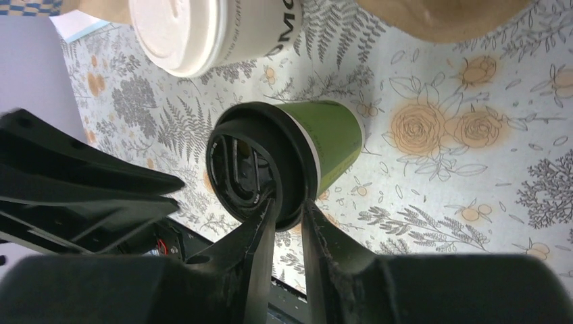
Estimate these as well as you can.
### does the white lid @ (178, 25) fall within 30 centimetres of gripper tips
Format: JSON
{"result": true}

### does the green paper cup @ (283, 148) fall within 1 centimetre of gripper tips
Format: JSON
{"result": false}

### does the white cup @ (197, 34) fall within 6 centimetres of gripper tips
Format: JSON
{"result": false}

